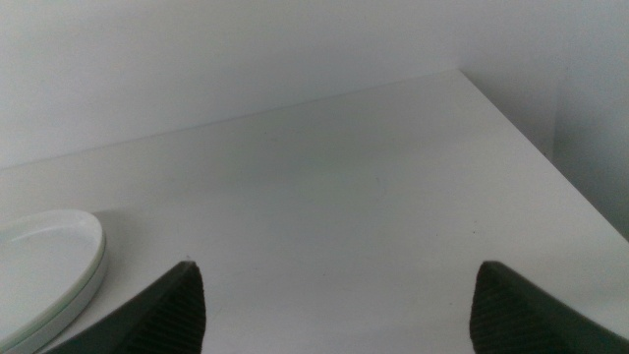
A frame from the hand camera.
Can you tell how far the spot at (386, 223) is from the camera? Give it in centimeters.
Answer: 37.4
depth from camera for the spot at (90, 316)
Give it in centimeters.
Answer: 34.7
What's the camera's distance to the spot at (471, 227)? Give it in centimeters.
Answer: 35.0
